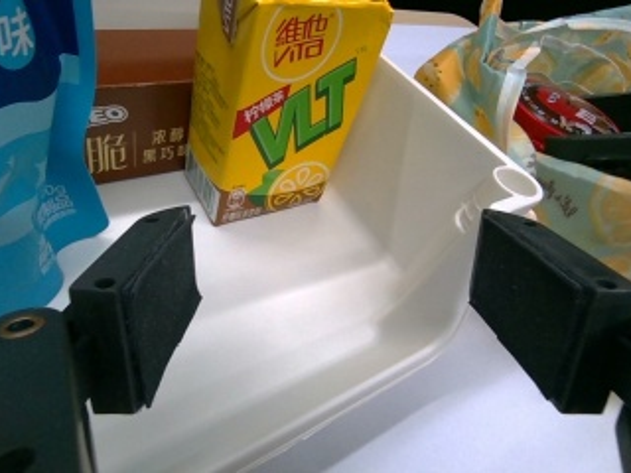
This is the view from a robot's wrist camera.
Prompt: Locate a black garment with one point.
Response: I can't tell, because I don't see any black garment.

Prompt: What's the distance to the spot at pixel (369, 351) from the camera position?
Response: ~7 inches.

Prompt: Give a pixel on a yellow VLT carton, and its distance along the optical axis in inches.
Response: (284, 101), 7 inches

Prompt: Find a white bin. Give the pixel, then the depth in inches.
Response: (413, 198), 8 inches

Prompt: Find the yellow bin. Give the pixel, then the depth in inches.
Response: There isn't a yellow bin in this view.

